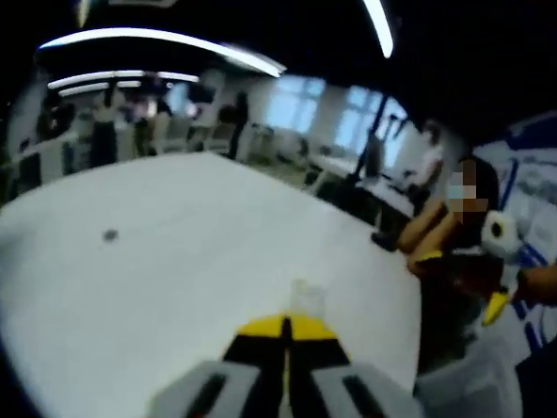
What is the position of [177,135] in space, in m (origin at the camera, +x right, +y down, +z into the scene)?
(-1.269, -0.941, 2.113)

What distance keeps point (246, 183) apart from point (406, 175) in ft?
6.987

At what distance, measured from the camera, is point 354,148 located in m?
3.914

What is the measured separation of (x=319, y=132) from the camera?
13.768 feet

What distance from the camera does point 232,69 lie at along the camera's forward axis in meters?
4.741

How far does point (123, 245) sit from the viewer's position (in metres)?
0.287

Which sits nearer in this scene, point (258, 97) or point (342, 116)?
point (342, 116)

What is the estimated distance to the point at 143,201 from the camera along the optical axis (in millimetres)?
438

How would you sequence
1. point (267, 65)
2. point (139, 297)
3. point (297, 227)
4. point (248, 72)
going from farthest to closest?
point (248, 72) → point (267, 65) → point (297, 227) → point (139, 297)

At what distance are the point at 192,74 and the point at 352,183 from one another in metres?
5.618

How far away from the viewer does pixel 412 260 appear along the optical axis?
1.527 feet

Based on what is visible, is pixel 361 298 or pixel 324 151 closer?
pixel 361 298

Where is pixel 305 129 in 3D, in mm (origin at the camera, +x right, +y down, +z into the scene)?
(610, -1876, 4337)

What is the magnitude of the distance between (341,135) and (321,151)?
0.597m

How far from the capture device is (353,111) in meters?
3.746

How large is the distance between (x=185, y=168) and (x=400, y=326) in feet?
2.867

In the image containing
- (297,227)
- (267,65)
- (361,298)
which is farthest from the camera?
(267,65)

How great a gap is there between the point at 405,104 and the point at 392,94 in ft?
0.429

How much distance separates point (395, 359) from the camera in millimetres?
202

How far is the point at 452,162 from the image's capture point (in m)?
2.514

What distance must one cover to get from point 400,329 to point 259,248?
0.331 meters

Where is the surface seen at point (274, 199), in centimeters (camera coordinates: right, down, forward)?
(-1.4, -3.3, 66.4)

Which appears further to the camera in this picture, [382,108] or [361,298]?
[382,108]
